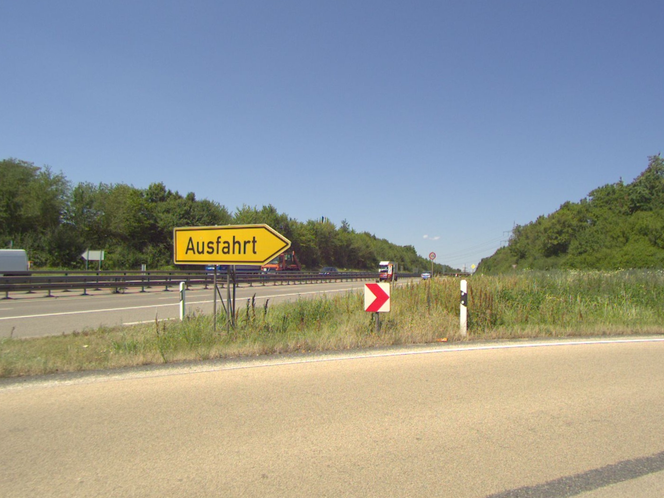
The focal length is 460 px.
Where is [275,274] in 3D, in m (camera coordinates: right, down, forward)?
(-5.14, 2.26, 41.60)

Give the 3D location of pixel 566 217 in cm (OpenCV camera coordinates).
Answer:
(4010, -518, 8321)

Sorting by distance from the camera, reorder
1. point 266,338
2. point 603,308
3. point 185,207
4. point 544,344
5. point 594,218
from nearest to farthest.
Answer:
point 266,338
point 544,344
point 603,308
point 185,207
point 594,218

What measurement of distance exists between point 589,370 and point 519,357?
87cm

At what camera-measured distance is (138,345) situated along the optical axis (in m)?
8.36

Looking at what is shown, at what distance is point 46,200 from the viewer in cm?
5822

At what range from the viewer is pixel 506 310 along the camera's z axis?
479 inches

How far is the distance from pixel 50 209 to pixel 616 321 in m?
64.4

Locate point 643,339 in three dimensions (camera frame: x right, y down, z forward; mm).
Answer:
(5522, 1561, 8659)

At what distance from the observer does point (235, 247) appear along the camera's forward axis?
9.10 metres

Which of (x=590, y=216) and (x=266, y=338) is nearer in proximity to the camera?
(x=266, y=338)

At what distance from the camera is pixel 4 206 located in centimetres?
5758

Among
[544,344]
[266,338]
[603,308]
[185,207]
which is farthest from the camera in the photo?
[185,207]

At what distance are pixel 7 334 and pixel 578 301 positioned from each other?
1434 centimetres

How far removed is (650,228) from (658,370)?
71.3m

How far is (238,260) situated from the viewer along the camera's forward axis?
30.0ft

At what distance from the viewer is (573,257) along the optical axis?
74.1 m

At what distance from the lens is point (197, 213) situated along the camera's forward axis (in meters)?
71.7

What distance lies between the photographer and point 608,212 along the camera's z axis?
74.6 meters

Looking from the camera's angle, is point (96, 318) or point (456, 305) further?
point (96, 318)

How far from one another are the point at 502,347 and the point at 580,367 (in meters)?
1.23

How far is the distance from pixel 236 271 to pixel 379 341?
29.4 meters

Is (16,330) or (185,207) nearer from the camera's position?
(16,330)
